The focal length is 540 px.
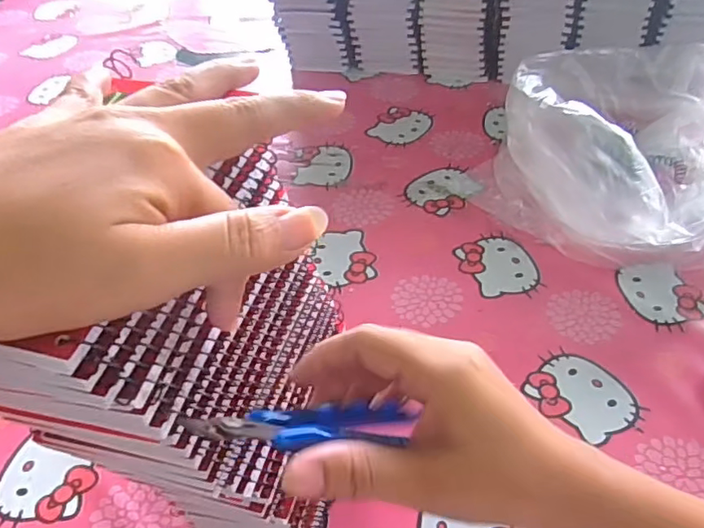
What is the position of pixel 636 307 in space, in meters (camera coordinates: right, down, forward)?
(0.268, 0.041, 0.477)

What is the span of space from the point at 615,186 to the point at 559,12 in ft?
1.00

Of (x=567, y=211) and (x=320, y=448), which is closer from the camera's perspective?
(x=320, y=448)

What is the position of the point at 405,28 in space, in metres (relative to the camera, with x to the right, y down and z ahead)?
(0.078, -0.324, 0.763)

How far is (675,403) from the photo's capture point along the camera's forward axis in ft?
1.33

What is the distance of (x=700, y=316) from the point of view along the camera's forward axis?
18.06 inches

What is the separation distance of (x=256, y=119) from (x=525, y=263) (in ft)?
1.27

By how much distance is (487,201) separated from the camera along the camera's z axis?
0.60m

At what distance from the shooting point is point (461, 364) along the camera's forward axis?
21.2cm

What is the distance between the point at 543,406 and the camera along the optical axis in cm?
42.2

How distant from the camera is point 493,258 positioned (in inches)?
21.28

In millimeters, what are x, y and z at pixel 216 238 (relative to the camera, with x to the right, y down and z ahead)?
(-39, -7, 166)

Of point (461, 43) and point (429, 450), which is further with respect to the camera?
point (461, 43)

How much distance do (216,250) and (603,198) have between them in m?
0.46

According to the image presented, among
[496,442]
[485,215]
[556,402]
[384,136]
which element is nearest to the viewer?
[496,442]

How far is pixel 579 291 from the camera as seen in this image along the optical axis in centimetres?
49.9

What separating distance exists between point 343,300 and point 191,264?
0.36m

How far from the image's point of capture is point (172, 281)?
16.2 centimetres

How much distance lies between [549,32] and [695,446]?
1.807ft

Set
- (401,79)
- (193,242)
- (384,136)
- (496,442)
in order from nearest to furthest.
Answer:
(193,242) < (496,442) < (384,136) < (401,79)

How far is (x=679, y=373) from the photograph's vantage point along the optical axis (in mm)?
423

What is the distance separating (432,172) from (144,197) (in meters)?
0.51
